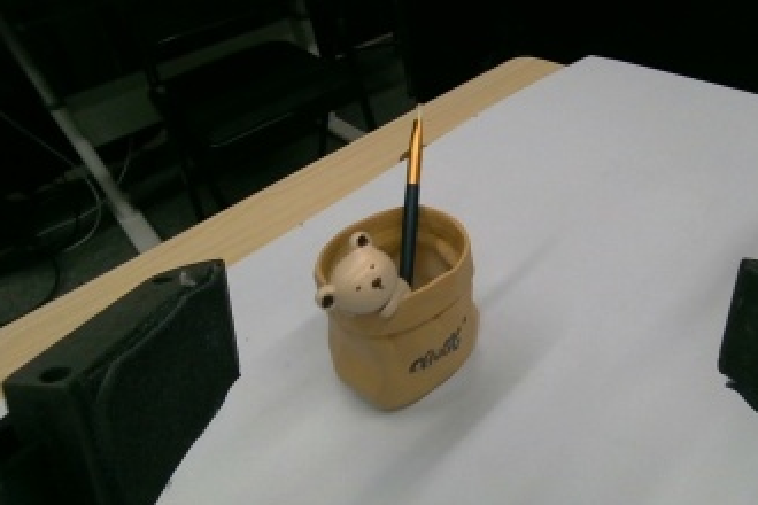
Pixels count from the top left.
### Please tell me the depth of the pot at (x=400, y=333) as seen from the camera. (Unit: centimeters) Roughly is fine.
23 centimeters

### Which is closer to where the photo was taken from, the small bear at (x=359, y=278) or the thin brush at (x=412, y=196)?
the small bear

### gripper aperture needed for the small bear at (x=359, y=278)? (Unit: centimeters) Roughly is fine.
3 centimeters

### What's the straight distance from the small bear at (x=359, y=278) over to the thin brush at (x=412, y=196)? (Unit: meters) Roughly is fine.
0.07 meters

